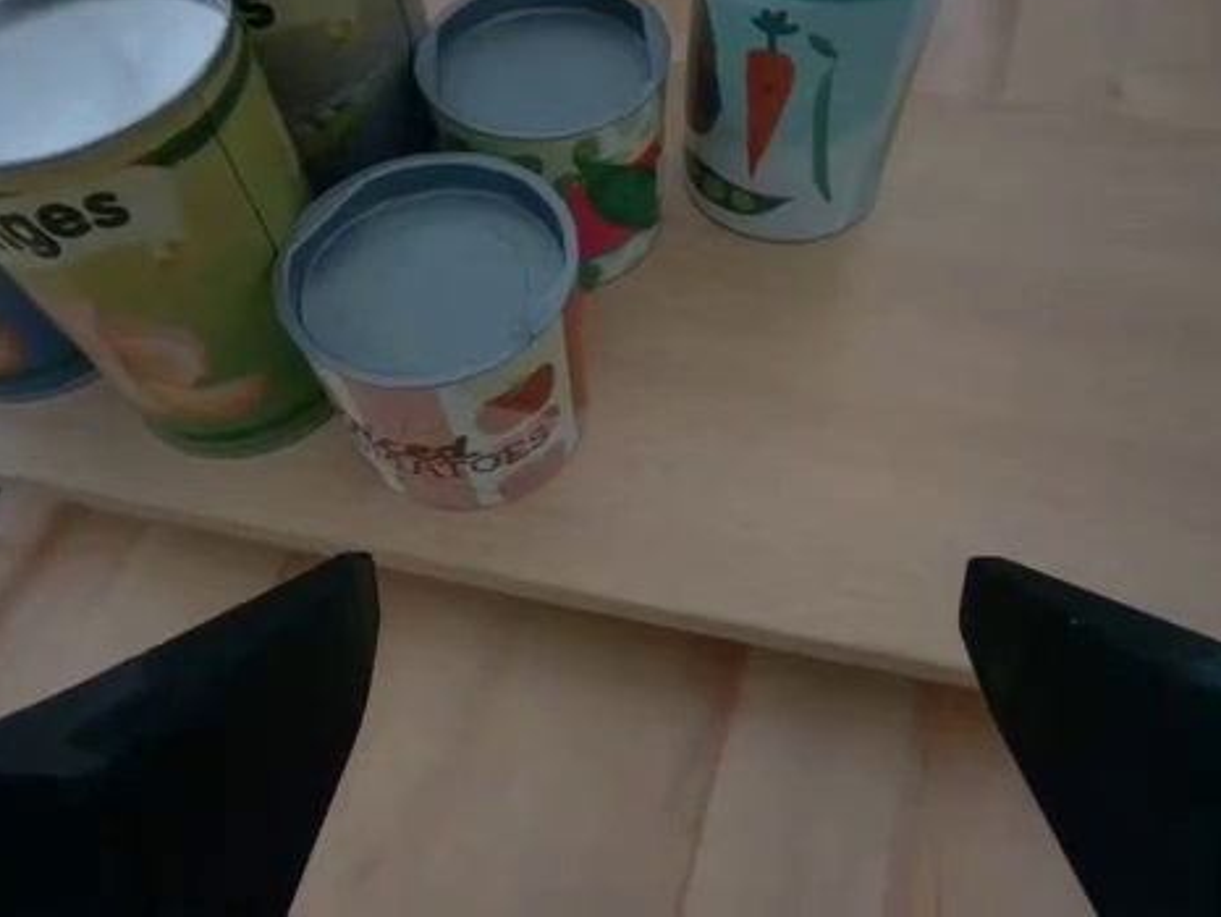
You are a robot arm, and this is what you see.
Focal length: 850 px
Q: how long is the can at [431, 315]
(in cm)
A: ~8.4 cm
Q: Quick one: is the can at [431, 315] under 8 cm wide? (yes/no)
A: yes
